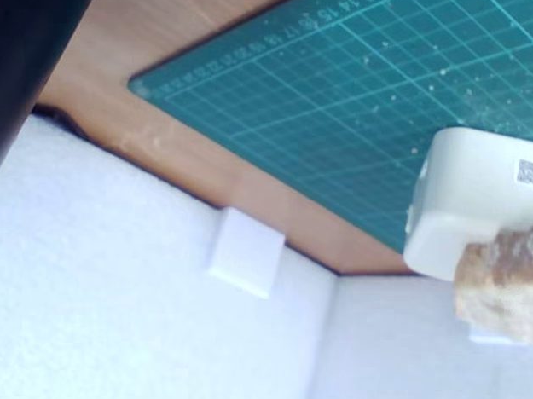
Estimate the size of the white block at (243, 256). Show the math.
Physical size ~ 6.6 cm
Edge pixels: (234, 285), (255, 220)
Size in the image = sqrt((255 - 234)**2 + (285 - 220)**2) = 68 px
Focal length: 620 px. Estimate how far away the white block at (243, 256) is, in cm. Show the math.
Distance = focal length * physical size / size in the image = 620 * 6.6 / 68 = 60.2 cm
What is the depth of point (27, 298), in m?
0.499
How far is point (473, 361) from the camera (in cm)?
53.3
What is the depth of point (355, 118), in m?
0.398
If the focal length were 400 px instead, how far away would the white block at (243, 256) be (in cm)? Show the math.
Distance = focal length * physical size / size in the image = 400 * 6.6 / 68 = 38.8 cm
